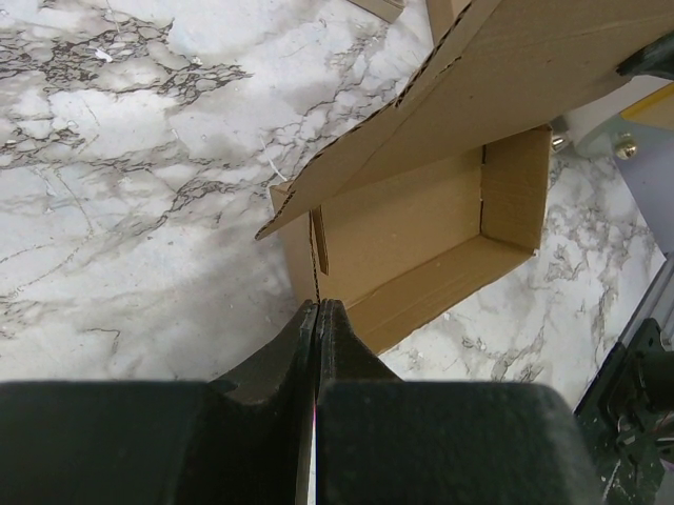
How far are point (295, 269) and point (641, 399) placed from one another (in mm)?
427

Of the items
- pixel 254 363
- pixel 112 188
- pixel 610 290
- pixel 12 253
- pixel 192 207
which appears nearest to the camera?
pixel 254 363

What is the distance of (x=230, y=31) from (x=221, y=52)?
2.2cm

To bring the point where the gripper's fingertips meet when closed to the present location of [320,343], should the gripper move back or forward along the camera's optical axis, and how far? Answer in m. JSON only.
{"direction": "back", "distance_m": 0.048}

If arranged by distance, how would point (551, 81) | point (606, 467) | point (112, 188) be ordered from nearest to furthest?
point (551, 81), point (112, 188), point (606, 467)

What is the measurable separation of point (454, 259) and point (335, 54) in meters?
0.20

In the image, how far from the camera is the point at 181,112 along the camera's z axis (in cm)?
25.1

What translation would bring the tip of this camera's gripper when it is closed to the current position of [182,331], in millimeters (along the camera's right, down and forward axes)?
(-76, 20, 67)

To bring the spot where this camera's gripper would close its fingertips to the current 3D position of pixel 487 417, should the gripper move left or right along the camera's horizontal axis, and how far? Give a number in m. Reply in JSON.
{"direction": "right", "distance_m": 0.018}

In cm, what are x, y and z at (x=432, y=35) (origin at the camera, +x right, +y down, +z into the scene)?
(9.7, -23.7, 43.6)

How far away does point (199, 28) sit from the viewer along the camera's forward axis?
27.6 cm

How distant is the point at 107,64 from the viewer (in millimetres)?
234

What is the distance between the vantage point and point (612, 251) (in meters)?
0.53

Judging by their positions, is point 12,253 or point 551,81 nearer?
point 551,81

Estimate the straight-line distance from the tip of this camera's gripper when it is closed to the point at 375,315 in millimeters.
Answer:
113

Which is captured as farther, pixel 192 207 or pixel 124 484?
pixel 192 207

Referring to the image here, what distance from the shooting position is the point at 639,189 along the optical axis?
0.64 m

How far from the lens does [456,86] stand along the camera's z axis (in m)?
0.12

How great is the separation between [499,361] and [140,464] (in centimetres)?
36.0

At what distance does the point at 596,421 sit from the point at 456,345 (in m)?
0.20

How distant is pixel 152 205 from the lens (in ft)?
0.74

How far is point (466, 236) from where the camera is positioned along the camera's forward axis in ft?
1.05

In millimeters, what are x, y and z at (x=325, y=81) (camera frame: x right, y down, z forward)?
(-12, -141, 328)

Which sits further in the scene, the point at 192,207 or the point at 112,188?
the point at 192,207

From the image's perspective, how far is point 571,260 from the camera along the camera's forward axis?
1.526 feet

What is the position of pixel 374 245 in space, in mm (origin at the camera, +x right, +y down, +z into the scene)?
(22, -8, 267)
